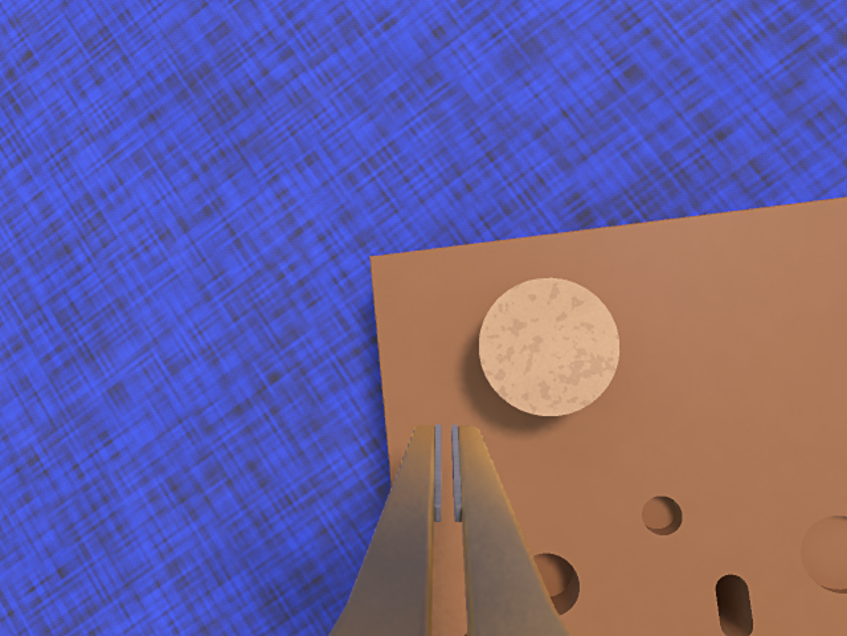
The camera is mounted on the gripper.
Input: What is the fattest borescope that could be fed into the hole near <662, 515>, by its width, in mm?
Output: 13
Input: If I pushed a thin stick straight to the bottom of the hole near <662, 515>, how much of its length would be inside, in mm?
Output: 7
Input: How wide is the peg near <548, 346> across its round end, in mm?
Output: 41
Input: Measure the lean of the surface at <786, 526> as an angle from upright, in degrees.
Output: 90
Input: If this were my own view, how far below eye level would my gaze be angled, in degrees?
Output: 82
